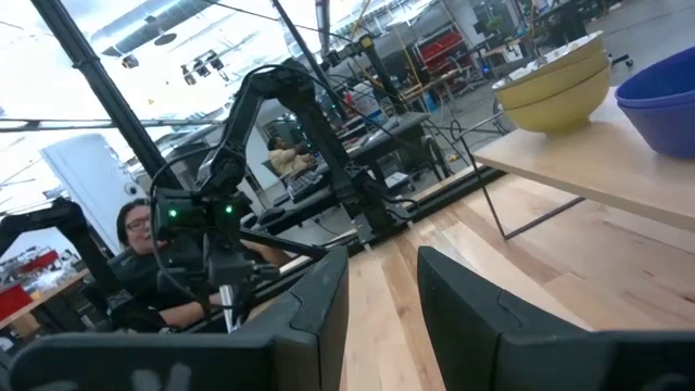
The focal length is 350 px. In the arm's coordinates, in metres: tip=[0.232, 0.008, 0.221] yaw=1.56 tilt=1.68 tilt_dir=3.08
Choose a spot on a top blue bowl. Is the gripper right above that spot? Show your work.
Top blue bowl: at (659, 87)
Going straight down, the gripper lands: below the image
Error right in the image ≈ 0.256 m
Error up in the image ≈ 0.207 m
Image right, in the arm's axes = (cos(yaw), sin(yaw)) = (cos(1.56), sin(1.56)) = (0.011, 1.000)
Image up, in the arm's axes = (-sin(yaw), cos(yaw)) = (-1.000, 0.011)
Move = error right × image right + error up × image up = 0.256 × (0.011, 1.000) + 0.207 × (-1.000, 0.011) = (-0.204, 0.258) m
Goal = tip + move = (0.232, 0.008) + (-0.204, 0.258) = (0.028, 0.266) m
Length of the move = √((-0.204)² + 0.258²) = 0.329 m
Lined up (within 0.02 m)? 0.329 ≥ 0.02, so no
